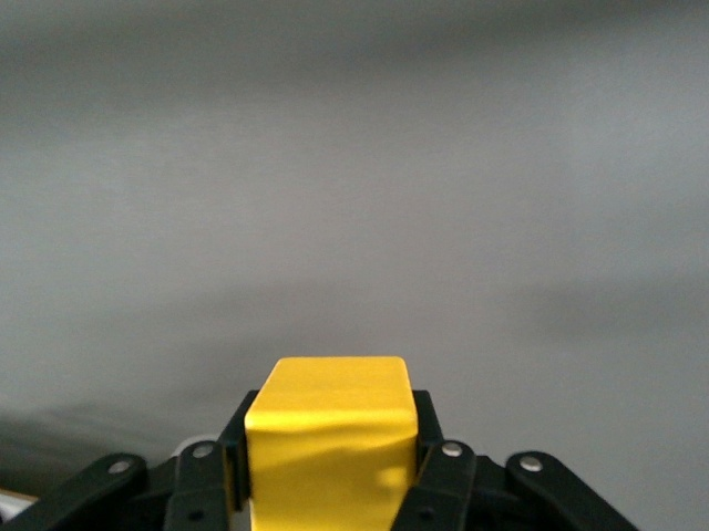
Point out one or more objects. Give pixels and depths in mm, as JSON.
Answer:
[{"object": "block", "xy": [329, 437], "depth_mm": 116}]

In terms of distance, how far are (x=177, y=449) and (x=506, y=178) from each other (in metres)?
0.461

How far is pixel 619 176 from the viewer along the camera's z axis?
388 mm

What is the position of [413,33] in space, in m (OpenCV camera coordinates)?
(0.050, -0.206, 0.376)

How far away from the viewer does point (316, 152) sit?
1.327 ft

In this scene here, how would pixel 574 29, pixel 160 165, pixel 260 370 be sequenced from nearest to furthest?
pixel 574 29
pixel 160 165
pixel 260 370

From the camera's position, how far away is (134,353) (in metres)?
0.466

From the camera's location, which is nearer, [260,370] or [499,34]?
[499,34]

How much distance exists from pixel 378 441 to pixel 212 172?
0.362 metres

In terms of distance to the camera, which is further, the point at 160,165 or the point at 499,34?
the point at 160,165

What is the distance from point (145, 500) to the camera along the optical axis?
103 millimetres

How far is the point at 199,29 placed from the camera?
388 millimetres

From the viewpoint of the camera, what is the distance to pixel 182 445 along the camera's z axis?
48.6cm

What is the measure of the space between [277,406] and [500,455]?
41.4 centimetres

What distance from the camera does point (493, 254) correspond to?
0.413 meters

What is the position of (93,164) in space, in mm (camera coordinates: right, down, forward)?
(-263, -103, 423)

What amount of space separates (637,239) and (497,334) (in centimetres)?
15.7

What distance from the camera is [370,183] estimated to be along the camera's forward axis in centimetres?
40.7
